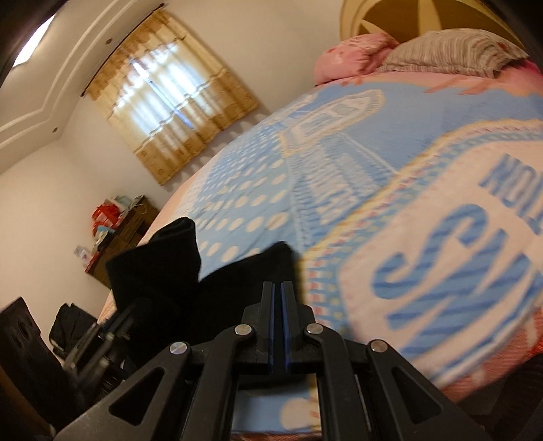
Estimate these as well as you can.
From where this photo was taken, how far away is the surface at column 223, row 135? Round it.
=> 82 inches.
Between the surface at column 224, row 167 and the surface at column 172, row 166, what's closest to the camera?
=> The surface at column 224, row 167.
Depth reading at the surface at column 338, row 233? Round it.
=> 8 inches.
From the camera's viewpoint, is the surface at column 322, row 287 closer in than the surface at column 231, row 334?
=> No.
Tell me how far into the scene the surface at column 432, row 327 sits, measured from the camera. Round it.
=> 3 inches.
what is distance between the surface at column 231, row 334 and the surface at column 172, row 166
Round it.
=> 100 inches.
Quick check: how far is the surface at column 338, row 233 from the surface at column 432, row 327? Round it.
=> 5 inches.
